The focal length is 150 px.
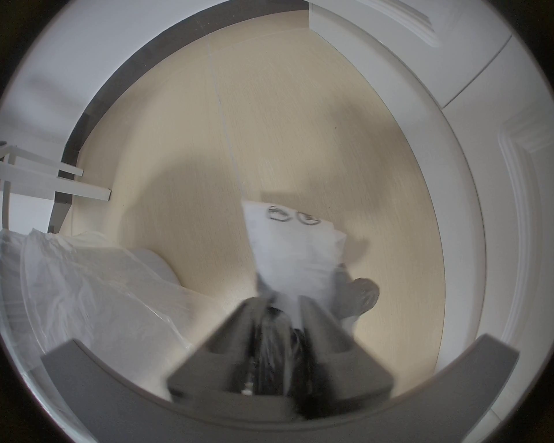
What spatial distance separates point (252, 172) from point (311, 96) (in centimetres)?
15.7

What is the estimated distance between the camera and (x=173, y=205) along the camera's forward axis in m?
0.207

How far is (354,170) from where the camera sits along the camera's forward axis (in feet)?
0.577

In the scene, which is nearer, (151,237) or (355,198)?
(355,198)

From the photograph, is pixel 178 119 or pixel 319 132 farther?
pixel 178 119

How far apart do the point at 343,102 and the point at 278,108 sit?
0.338ft

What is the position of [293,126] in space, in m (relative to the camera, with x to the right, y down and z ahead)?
(0.023, -0.136, 0.189)

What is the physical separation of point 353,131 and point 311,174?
3.65 inches

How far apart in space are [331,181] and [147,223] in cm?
30.9

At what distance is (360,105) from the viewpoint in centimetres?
17.8

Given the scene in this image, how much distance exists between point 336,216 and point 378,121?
0.167 m

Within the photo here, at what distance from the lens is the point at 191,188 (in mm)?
204

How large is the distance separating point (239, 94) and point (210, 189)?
173 millimetres

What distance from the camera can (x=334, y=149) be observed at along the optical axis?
18.0 cm

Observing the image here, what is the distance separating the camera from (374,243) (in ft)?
0.552

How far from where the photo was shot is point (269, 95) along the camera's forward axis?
196 mm

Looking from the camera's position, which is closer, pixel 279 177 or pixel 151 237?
pixel 279 177

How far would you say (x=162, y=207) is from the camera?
21.1 cm

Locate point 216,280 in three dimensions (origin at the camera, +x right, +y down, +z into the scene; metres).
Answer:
(-0.085, 0.082, 0.194)

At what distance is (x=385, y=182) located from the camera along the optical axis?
0.558 ft

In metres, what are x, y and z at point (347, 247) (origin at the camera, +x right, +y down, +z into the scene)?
(0.087, 0.032, 0.172)
